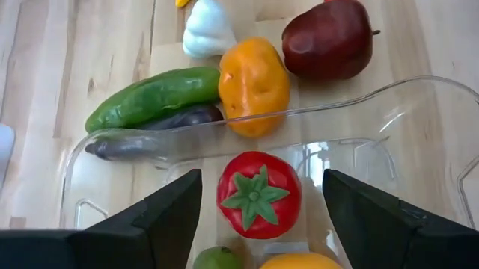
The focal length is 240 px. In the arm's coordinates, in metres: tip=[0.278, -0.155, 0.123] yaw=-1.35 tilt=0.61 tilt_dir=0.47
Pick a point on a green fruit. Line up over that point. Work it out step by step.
Green fruit: at (218, 257)
Where the gripper would land: (272, 185)
Error right in the image ~ -0.048 m
Error up in the image ~ -0.056 m
Image right, in the arm's axes = (cos(yaw), sin(yaw)) = (cos(-1.35), sin(-1.35)) = (0.219, -0.976)
Image up, in the arm's axes = (-sin(yaw), cos(yaw)) = (0.976, 0.219)
Move = error right * image right + error up * image up = -0.048 * (0.219, -0.976) + (-0.056) * (0.976, 0.219) = (-0.065, 0.035) m
Goal = tip + move = (0.278, -0.155) + (-0.065, 0.035) = (0.213, -0.120) m
Length of the move = sqrt((-0.065)**2 + 0.035**2) = 0.074 m
Lined up already (within 0.02 m)? 0.074 >= 0.02, so no
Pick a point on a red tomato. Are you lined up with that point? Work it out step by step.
Red tomato: at (257, 195)
Where the gripper would land: (272, 185)
Error right in the image ~ -0.011 m
Error up in the image ~ -0.007 m
Image right, in the arm's axes = (cos(yaw), sin(yaw)) = (cos(-1.35), sin(-1.35)) = (0.219, -0.976)
Image up, in the arm's axes = (-sin(yaw), cos(yaw)) = (0.976, 0.219)
Move = error right * image right + error up * image up = -0.011 * (0.219, -0.976) + (-0.007) * (0.976, 0.219) = (-0.009, 0.009) m
Goal = tip + move = (0.278, -0.155) + (-0.009, 0.009) = (0.269, -0.146) m
Length of the move = sqrt((-0.009)**2 + 0.009**2) = 0.013 m
Lined up (within 0.02 m)? 0.013 < 0.02, so yes
